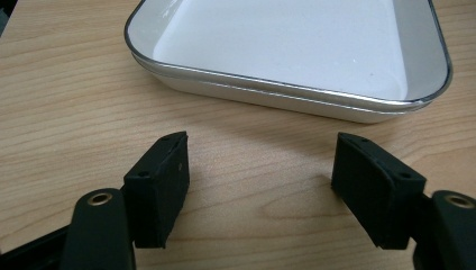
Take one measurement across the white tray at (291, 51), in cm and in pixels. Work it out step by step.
Physical span ~ 13.9 cm
Opposite edges: (137, 61), (450, 61)
Span in pixels = 450 - 137 = 313 px
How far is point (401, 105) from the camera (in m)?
0.096
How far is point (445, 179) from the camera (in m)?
0.108
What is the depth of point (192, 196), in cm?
10.4
